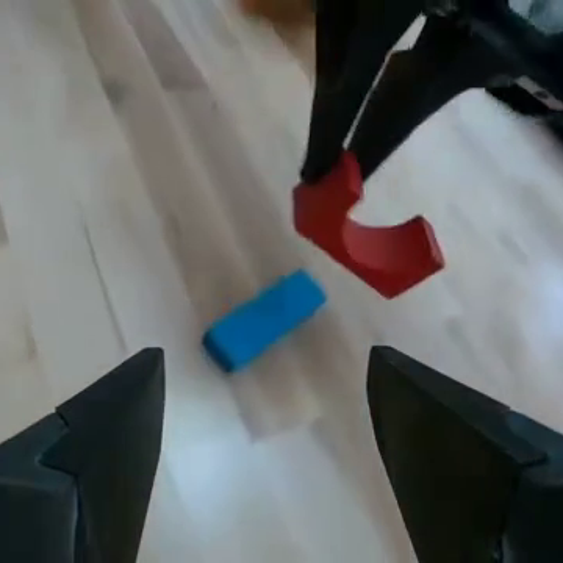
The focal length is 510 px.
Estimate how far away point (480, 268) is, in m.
0.363
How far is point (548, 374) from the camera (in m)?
0.325
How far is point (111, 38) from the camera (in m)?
0.399
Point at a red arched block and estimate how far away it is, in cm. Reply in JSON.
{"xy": [391, 255], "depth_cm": 22.7}
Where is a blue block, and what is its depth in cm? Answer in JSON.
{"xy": [283, 305], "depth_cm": 28.7}
